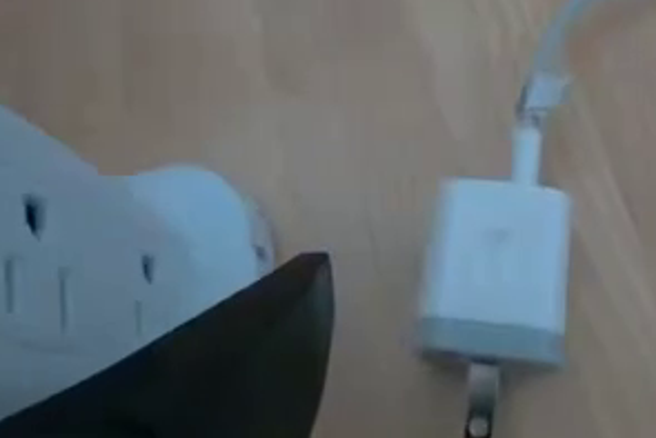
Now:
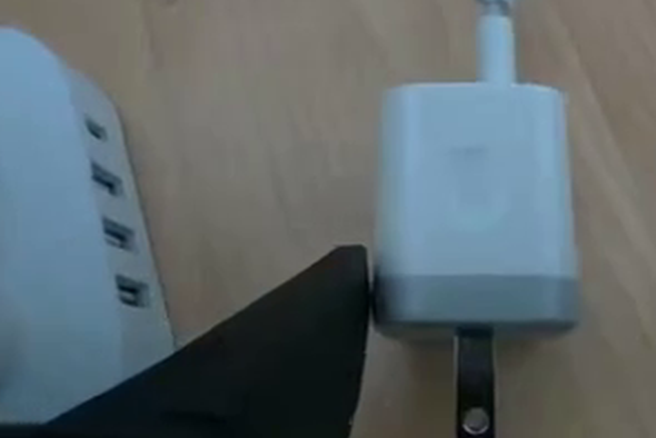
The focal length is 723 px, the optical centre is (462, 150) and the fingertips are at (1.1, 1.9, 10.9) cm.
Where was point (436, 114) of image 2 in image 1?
[475, 204]
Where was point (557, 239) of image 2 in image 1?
[553, 303]
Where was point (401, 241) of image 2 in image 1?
[438, 292]
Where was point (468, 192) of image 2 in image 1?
[491, 263]
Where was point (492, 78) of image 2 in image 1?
[519, 179]
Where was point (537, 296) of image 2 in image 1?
[534, 342]
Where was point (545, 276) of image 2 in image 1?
[542, 329]
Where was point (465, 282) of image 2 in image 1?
[481, 326]
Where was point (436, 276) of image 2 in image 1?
[460, 320]
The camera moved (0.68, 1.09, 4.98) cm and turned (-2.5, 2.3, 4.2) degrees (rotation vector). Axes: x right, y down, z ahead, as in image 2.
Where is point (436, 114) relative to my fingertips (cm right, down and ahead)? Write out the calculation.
Match in image 1: (475, 204)
Lens distortion: small
With the camera's turn undone = (475, 204) rotated by (2.5, -2.3, -4.2) degrees = (449, 172)
Disparity in y = 172 - 114 = 58 px
Pixels from centre = 172 - 150 = 22 px
Depth = (focal length * move down - pixels from centre * move ahead) / disparity = (723 * 1.09 - 22 * 4.98) / 58 = (788.07 - 109.56) / 58 = 678.51 / 58 = 11.7 cm
Right of the camera = (x - centre x) * depth / focal length = (436 - 462) * 11.7 / 723 = -0.4 cm
Down from the camera = (y - centre y) * depth / focal length = (114 - 150) * 11.7 / 723 = -0.6 cm
Offset = (right, down, depth) - fingertips = (-0.4, -0.6, 11.7) - (1.1, 1.9, 10.9) = (-1.5, -2.5, 0.8) cm
Between the fingers? no
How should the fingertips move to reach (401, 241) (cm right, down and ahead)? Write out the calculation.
Match in image 1: (438, 292)
Lens distortion: small
With the camera's turn undone = (438, 292) rotated by (2.5, -2.3, -4.2) degrees = (418, 262)
Disparity in y = 262 - 241 = 21 px
Pixels from centre = 262 - 150 = 112 px
Depth = (focal length * move down - pixels from centre * move ahead) / disparity = (723 * 1.09 - 112 * 4.98) / 21 = (788.07 - 557.76) / 21 = 230.31 / 21 = 11.0 cm
Right of the camera = (x - centre x) * depth / focal length = (401 - 462) * 11.0 / 723 = -0.9 cm
Down from the camera = (y - centre y) * depth / focal length = (241 - 150) * 11.0 / 723 = 1.4 cm
Offset = (right, down, depth) - fingertips = (-0.9, 1.4, 11.0) - (1.1, 1.9, 10.9) = (-2.0, -0.5, 0.1) cm
Between the fingers? yes
